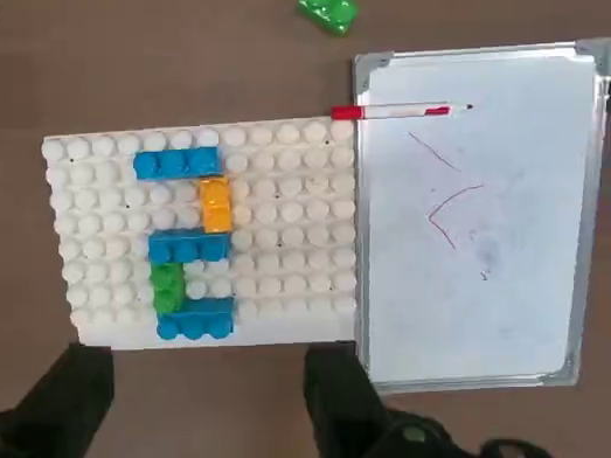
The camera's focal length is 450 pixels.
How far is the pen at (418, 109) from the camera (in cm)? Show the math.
Actual size ≈ 16.9 cm
Edge pixels: (331, 113), (472, 108)
Size in pixels = √((472 - 331)² + (113 - 108)²) = 141 px
Distance from the camera = focal length × actual size / size in pixels = 450 × 16.9 / 141 = 53.9 cm
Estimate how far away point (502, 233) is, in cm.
56.2
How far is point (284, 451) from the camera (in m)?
0.665
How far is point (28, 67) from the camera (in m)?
0.560
